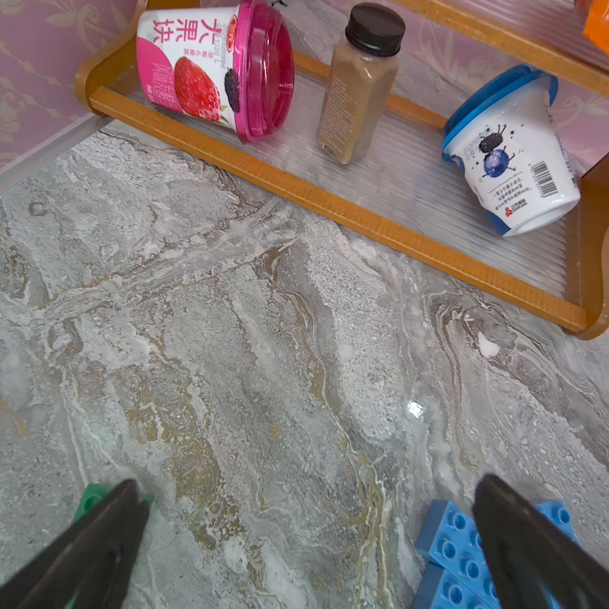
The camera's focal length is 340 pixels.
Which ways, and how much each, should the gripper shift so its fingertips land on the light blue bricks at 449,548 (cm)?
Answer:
Right 8.1 cm, down 12.4 cm and forward 5.4 cm
